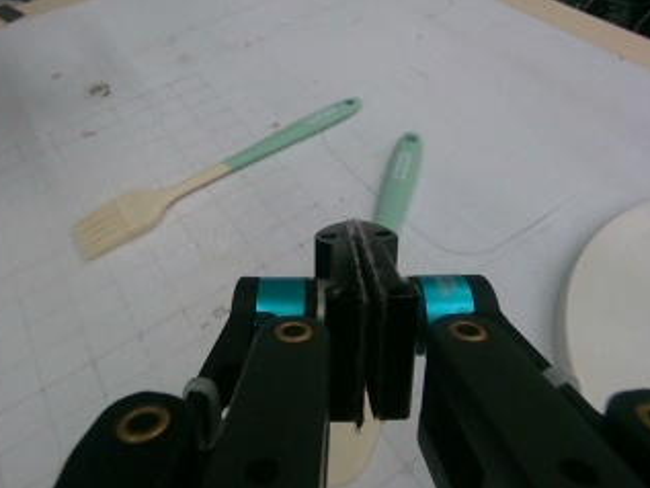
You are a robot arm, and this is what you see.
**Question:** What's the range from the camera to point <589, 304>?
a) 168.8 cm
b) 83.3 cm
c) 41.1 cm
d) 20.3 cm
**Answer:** d

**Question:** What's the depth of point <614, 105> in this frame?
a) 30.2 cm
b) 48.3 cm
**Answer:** a

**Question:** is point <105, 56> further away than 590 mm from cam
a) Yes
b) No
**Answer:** b

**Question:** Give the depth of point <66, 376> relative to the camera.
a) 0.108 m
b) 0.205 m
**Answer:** b

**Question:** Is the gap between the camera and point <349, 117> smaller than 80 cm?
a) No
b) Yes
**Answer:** b

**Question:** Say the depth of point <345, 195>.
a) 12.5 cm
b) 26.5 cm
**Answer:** b

